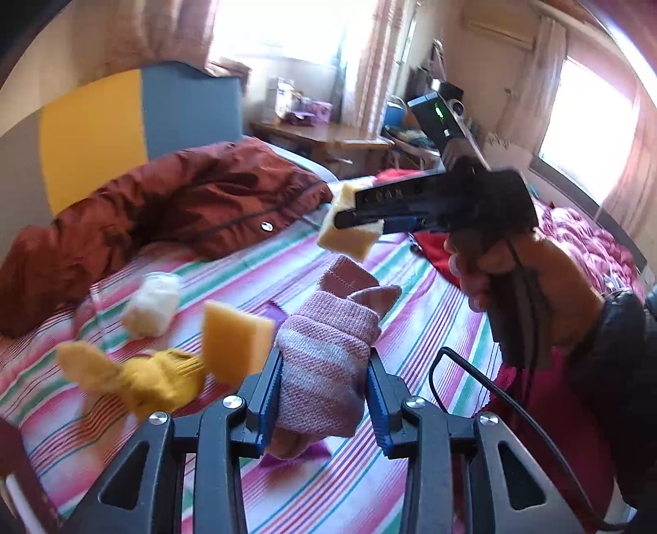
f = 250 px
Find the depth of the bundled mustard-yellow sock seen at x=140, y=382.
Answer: It's 13.8 centimetres away.
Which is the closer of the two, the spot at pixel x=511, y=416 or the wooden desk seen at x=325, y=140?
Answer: The spot at pixel x=511, y=416.
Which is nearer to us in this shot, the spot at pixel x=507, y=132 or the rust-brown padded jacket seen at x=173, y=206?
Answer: It looks like the rust-brown padded jacket seen at x=173, y=206 is nearer.
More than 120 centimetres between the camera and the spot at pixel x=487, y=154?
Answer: yep
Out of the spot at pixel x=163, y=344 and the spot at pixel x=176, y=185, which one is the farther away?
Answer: The spot at pixel x=176, y=185, by depth.
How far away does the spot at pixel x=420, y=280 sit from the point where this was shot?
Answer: About 36.3 centimetres from the camera.
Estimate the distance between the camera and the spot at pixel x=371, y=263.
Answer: Maybe 37.2 centimetres.
